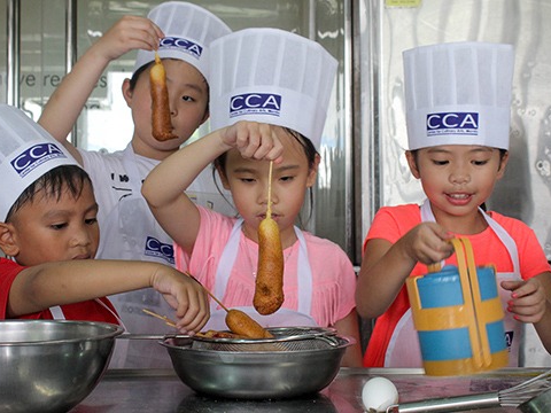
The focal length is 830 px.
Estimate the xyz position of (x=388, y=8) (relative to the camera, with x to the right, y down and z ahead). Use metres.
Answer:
(0.35, -0.61, 2.58)

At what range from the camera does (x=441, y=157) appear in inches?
65.1

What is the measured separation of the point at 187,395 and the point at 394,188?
1.56 meters

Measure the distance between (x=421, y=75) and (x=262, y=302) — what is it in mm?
675

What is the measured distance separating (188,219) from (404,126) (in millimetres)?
1122

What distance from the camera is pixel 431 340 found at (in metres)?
1.12

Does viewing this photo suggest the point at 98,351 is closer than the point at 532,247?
Yes

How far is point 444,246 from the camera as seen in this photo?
124 cm

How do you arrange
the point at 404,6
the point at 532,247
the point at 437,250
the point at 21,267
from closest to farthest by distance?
the point at 437,250, the point at 21,267, the point at 532,247, the point at 404,6

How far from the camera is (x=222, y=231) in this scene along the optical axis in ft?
5.61

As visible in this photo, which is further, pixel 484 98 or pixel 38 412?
pixel 484 98

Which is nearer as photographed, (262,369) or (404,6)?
(262,369)

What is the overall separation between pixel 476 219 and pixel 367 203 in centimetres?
82

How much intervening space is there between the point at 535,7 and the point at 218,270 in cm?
147

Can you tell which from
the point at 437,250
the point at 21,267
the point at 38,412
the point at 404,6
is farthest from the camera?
the point at 404,6

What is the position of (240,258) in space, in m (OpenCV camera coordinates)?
(-0.07, 0.11, 1.69)

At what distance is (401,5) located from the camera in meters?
2.57

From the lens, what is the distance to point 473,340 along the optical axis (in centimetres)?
110

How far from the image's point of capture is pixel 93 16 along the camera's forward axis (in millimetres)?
2957

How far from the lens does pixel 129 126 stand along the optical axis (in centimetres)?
294

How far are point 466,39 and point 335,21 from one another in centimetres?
54

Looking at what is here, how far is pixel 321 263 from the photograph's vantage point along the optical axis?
1719 millimetres

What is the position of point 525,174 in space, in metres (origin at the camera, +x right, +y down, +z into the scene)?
(0.76, -0.10, 2.56)
